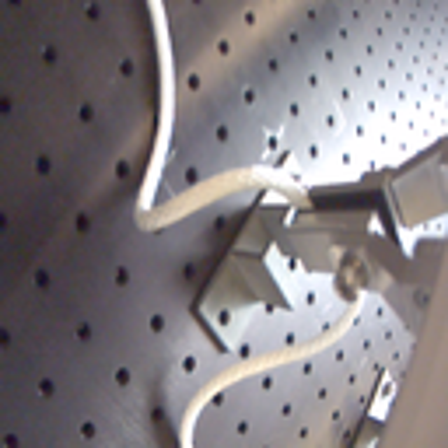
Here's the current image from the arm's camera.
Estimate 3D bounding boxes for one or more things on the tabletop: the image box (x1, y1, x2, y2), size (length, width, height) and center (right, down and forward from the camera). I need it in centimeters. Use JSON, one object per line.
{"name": "metal bracket", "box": [196, 192, 301, 350], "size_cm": [6.6, 4.1, 2.9], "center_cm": [1.9, 1.9, 18.3]}

